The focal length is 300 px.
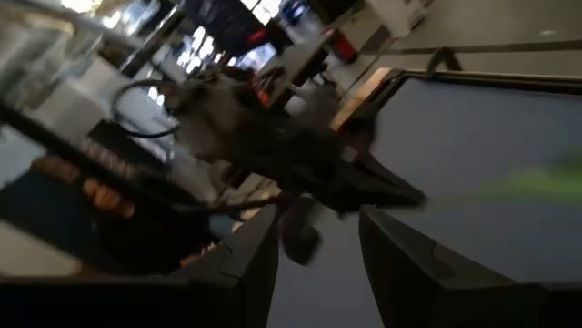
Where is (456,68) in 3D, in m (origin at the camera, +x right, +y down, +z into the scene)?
(0.427, -0.255, 0.775)

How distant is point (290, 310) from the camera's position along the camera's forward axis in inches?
24.70

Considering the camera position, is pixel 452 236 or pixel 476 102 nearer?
pixel 452 236

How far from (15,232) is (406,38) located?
4.146m

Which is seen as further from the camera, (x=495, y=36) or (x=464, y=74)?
(x=495, y=36)

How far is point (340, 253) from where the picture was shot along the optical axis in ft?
2.066

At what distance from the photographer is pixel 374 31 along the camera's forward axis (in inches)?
140.70

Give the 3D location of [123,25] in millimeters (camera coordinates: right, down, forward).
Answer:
(-2516, -2072, 4330)

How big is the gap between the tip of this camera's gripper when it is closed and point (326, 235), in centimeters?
61.1

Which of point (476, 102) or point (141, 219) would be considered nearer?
point (476, 102)

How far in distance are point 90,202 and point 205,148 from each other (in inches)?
57.22

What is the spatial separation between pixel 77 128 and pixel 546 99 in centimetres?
572.7

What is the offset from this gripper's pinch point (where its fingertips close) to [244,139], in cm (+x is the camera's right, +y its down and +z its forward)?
(-5.5, -4.2, 15.9)

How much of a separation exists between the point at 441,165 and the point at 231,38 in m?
1.075

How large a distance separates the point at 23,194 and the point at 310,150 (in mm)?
3693

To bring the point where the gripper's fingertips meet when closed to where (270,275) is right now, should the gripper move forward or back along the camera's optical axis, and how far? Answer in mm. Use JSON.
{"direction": "back", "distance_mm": 24}

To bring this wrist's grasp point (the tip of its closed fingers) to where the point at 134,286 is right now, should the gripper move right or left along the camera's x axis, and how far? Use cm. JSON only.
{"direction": "left", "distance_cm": 3.0}

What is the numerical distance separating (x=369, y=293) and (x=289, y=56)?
1.159m

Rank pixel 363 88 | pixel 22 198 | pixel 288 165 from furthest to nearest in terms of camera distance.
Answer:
pixel 22 198 > pixel 363 88 > pixel 288 165

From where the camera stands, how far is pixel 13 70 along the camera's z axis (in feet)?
12.669

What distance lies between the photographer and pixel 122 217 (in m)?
1.431

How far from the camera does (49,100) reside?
14.668ft

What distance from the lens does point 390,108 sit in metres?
0.834

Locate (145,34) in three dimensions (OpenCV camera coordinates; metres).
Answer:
(-2.239, -1.990, 4.452)

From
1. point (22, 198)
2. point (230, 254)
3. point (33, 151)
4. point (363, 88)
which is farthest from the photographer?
point (33, 151)

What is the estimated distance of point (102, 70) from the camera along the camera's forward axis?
179.69 inches

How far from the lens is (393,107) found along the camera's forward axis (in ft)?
2.712
